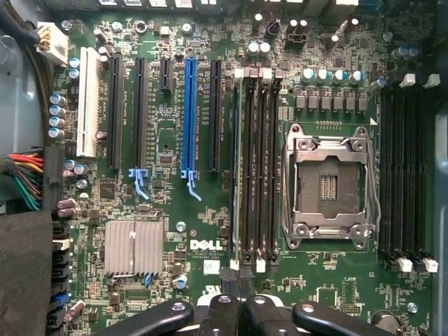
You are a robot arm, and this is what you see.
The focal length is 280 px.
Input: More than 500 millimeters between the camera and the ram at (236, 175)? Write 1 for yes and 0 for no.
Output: 0
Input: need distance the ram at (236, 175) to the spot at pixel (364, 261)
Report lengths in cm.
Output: 13.2
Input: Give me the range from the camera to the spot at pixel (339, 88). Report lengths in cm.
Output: 23.3
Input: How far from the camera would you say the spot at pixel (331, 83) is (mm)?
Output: 233
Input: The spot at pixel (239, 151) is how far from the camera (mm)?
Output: 224
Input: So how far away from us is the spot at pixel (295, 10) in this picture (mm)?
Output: 229
